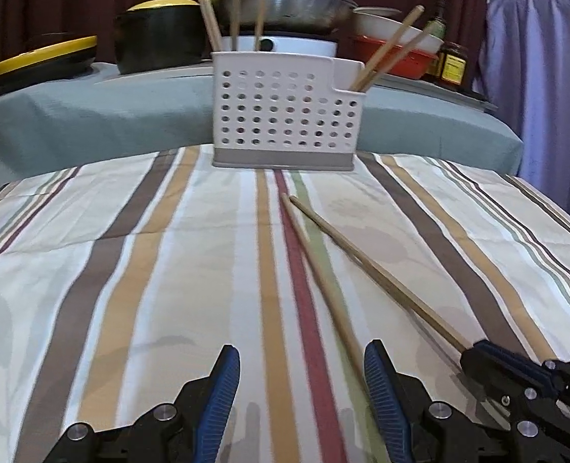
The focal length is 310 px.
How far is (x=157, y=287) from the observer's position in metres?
0.19

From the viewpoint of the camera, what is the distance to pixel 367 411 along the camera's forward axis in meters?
0.13

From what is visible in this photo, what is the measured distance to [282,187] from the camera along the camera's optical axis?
0.34m

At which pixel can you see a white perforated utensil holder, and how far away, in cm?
(285, 110), 34.8 cm

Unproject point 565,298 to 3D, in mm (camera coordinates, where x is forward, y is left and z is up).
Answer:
(207, -277, -54)

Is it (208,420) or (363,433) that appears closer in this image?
(208,420)

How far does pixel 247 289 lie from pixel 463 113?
62.0cm

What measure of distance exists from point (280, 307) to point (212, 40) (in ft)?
1.03

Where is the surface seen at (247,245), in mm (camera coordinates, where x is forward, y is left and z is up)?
(241, 29, -10)

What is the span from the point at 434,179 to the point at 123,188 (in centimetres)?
41.1

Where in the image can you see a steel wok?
[282,6]

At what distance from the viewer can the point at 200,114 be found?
480 millimetres

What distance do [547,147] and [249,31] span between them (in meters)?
0.73

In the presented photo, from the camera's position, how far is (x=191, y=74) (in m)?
0.51

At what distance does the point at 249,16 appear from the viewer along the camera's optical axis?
48.2cm

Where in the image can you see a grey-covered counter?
(95, 107)

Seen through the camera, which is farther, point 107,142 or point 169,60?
point 169,60

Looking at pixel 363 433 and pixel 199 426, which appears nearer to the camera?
pixel 199 426

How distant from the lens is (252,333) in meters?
0.17

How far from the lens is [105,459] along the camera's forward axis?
0.06m
